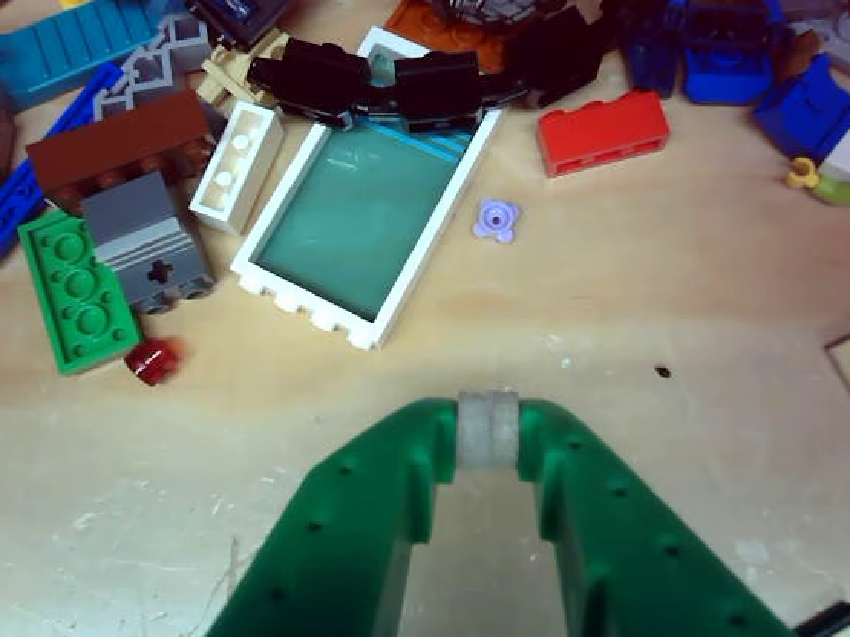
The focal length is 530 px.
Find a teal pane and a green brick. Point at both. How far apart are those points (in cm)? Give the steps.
Teal pane: at (353, 222), depth ≈ 16.4 cm
Green brick: at (91, 323), depth ≈ 15.5 cm
Offset in the image plane ≈ 8.1 cm
Depth offset = 16.4 - 15.5 = 0.9 cm
Straight-line distance = sqrt(offset in the image plane^2 + depth offset^2) = sqrt(8.1^2 + 0.9^2) = 8.1 cm
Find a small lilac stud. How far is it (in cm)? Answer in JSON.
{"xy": [498, 215], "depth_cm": 16.2}
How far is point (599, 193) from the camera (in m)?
0.16
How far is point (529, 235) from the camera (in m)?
0.16
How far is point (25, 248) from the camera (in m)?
0.16
